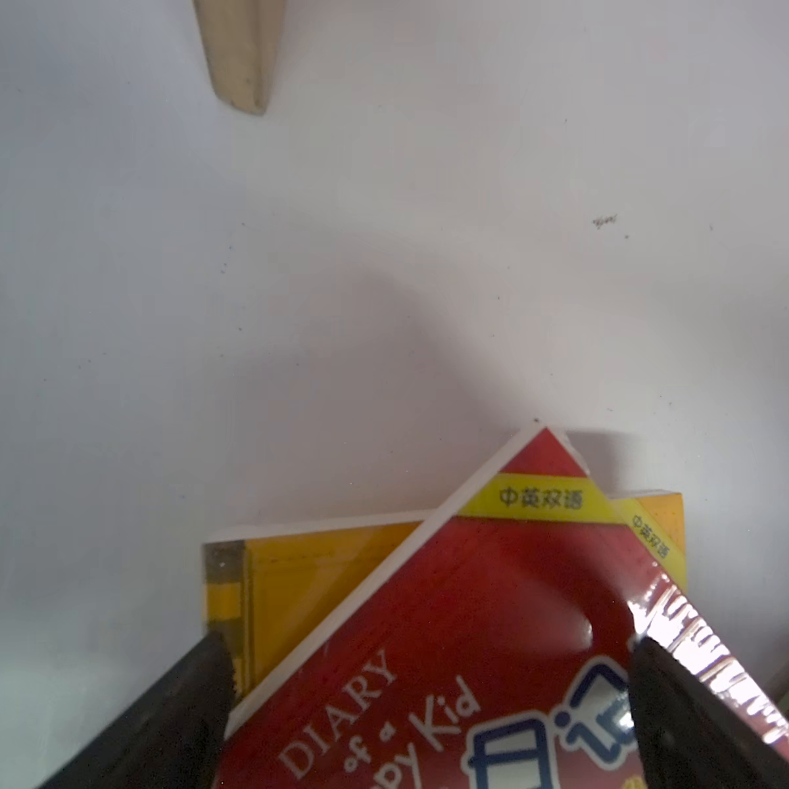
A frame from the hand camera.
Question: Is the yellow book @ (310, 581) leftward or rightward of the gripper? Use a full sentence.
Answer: For alignment with the yellow book @ (310, 581), the direction of travel is left.

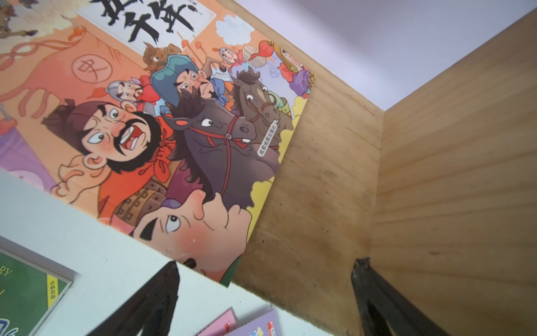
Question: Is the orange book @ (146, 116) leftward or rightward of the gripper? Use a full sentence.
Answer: For alignment with the orange book @ (146, 116), the direction of travel is left.

